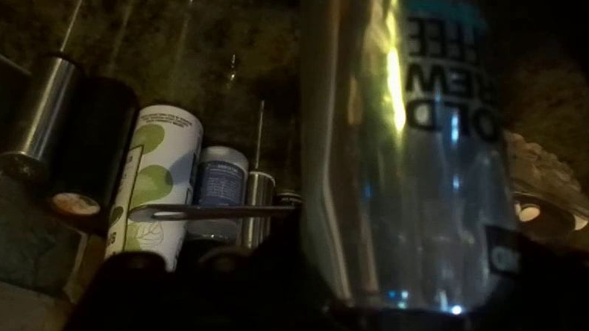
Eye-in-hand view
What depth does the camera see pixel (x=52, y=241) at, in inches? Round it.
14 in
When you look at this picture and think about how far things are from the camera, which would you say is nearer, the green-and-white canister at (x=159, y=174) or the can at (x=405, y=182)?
the can
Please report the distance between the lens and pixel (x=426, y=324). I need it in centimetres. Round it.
12 cm
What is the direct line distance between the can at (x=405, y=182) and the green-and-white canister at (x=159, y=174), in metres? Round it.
0.27 m
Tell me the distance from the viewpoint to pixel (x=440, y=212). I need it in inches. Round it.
5 in
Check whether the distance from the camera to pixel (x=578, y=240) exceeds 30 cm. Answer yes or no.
yes
